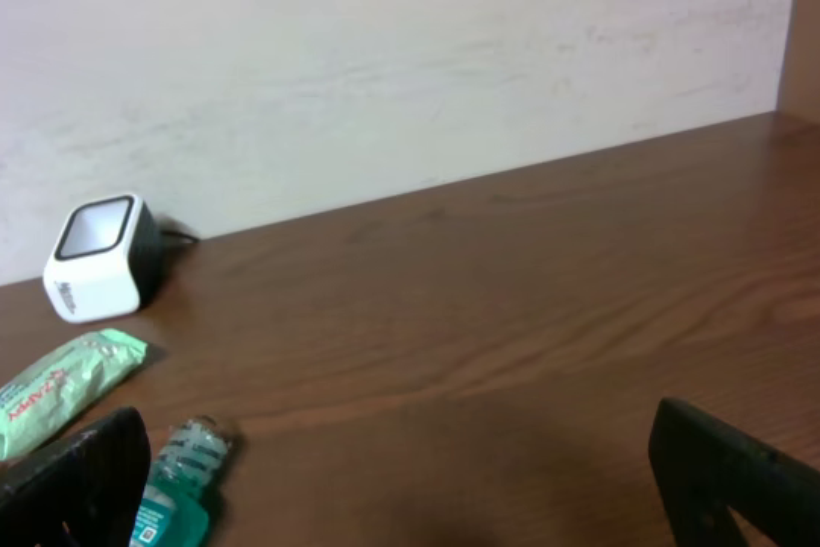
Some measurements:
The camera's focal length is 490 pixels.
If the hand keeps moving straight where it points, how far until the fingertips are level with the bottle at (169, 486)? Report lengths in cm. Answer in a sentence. Looking down the gripper's axis, the fingertips are behind the bottle at (169, 486) by 11.9 centimeters.
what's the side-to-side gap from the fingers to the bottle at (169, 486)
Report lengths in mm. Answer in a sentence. The lateral shift required before the jaws line up with the bottle at (169, 486) is 121 millimeters left.
